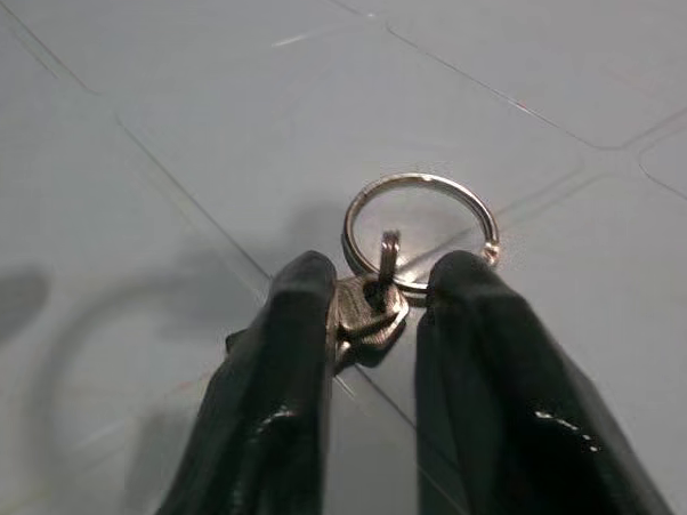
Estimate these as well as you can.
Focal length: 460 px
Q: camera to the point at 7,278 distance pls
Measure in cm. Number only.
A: 10.7
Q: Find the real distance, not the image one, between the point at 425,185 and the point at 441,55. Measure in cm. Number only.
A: 7.2
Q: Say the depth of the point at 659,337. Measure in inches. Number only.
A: 4.0
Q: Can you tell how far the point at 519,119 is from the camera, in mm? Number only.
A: 149
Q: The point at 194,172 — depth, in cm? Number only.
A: 13.0
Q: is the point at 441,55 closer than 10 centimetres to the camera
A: No
